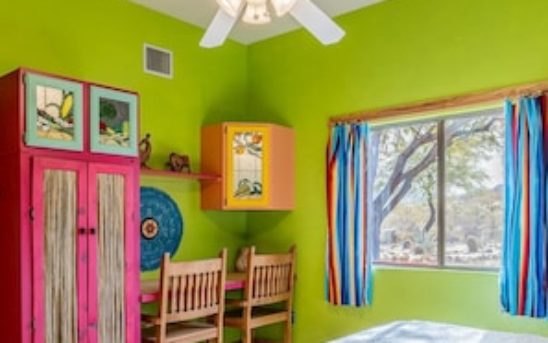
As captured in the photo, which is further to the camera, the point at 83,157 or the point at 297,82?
the point at 297,82

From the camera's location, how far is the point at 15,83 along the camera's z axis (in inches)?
119

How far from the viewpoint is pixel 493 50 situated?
3.61 metres

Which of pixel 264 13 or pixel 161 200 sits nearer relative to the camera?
pixel 264 13

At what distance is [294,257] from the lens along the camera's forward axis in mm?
4424

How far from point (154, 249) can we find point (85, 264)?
1.06 m

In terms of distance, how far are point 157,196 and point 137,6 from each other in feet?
4.82

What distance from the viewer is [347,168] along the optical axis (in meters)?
4.18

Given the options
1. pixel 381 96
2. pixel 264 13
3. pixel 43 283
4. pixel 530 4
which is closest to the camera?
pixel 264 13

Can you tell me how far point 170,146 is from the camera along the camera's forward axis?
442cm

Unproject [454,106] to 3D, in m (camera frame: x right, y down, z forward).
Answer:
(1.26, -0.44, 3.72)

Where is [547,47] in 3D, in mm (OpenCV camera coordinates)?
(1726, -765, 3402)

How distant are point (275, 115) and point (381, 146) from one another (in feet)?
3.47

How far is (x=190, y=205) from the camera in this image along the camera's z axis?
4565 mm

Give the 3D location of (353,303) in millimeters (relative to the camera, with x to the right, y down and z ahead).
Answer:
(634, 1056, 4048)

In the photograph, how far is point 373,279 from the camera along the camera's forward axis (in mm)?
4063

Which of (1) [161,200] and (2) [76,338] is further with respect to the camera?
(1) [161,200]

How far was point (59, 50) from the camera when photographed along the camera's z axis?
3.78 m

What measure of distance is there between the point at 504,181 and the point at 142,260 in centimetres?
272

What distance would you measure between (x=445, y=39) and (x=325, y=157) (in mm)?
1267

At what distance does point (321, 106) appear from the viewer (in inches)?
178

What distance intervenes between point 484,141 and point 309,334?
82.3 inches

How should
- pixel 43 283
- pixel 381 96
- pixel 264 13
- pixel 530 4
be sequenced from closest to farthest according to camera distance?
pixel 264 13
pixel 43 283
pixel 530 4
pixel 381 96
